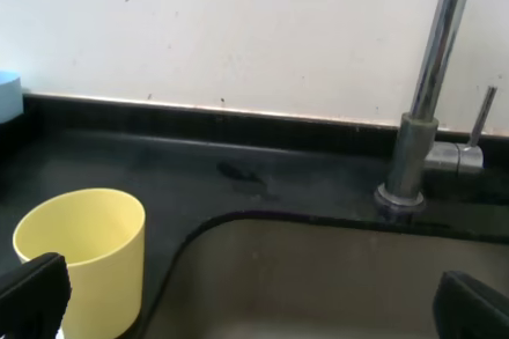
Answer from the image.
Prompt: In a Ken Burns effect going from the yellow cup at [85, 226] to the faucet, does the view drift right or left?
A. right
B. left
Response: A

Prompt: If this photo were rotated 90 degrees counterclockwise, would the yellow cup be above or below the faucet?
A. above
B. below
Response: B

Prompt: In standard image coordinates, where y grows downward, which of the faucet or the yellow cup has the larger y value?
A. the yellow cup
B. the faucet
Response: A

Prompt: A scanner reads this picture one horizontal line at a time, beginning with the top line. Which of the faucet or the yellow cup does it reach first?
A. the yellow cup
B. the faucet
Response: B

